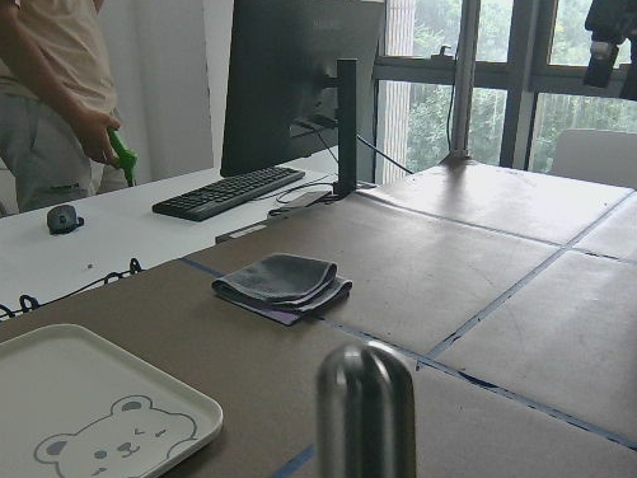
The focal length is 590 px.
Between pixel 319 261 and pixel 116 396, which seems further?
pixel 319 261

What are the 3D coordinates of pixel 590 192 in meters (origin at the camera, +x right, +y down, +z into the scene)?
(0.526, -0.090, 1.143)

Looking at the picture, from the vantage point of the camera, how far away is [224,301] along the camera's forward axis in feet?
2.308

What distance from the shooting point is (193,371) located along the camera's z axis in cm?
56.3

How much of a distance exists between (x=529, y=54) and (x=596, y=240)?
6.071 ft

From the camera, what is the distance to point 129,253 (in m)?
1.122

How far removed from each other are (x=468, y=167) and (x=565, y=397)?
875mm

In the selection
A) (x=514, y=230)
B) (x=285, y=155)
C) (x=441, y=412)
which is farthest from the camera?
(x=285, y=155)

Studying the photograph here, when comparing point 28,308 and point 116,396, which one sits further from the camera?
point 28,308

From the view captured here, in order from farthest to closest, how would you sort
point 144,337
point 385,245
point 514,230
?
point 514,230, point 385,245, point 144,337

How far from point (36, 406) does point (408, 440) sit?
1.577 feet

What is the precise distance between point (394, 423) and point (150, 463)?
37.6cm

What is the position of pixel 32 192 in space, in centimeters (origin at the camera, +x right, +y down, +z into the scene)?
(-77.7, -12.6, 161.9)

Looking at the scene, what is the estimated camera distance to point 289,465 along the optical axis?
0.441 meters

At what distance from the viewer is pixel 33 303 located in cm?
73.4

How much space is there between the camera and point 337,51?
1.264 meters

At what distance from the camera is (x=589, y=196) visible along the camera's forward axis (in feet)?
3.659

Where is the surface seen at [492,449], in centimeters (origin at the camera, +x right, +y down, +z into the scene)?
(13.7, 16.6, 45.8)

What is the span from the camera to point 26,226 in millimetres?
1268

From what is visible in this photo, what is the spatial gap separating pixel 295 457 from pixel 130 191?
1.225 m

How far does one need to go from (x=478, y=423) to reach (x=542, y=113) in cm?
235.6

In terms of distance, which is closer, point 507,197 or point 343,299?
point 343,299

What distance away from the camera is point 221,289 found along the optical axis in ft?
2.343
